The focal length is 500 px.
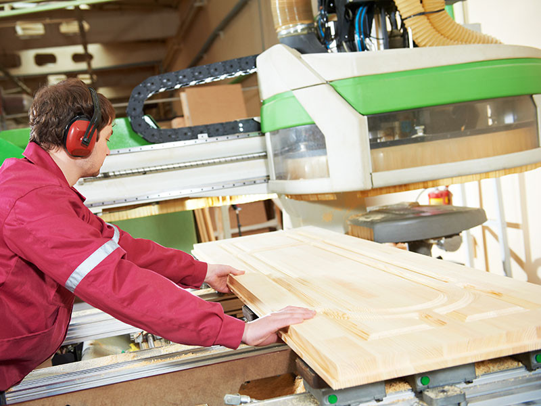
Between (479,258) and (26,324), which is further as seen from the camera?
(479,258)

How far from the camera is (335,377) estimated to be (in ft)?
2.50

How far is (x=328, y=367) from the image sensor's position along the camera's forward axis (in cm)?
79

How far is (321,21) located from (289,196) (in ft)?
2.47

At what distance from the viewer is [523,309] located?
93cm

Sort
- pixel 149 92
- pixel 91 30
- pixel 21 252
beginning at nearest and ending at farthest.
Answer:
pixel 21 252 → pixel 149 92 → pixel 91 30

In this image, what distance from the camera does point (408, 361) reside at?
2.56 ft

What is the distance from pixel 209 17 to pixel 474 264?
18.6 ft

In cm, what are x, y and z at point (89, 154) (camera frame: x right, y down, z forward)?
(-43, -11, 120)

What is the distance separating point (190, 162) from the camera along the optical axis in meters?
2.27

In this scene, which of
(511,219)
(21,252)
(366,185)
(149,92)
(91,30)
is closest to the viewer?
(21,252)

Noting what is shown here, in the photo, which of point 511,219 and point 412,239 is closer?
point 412,239

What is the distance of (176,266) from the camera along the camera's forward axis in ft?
5.01

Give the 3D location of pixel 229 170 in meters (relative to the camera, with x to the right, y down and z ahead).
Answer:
(-0.19, -0.15, 2.31)

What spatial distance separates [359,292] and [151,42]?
33.9 ft

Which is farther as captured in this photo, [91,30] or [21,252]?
[91,30]

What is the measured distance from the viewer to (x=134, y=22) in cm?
855

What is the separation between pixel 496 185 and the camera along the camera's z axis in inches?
122

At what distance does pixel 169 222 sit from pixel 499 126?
1.76 meters

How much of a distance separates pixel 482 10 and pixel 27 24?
728 centimetres

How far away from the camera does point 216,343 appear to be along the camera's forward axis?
3.34 ft

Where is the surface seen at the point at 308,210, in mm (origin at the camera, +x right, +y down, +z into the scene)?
(180, 34, 2408)

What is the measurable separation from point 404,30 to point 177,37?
26.7 ft
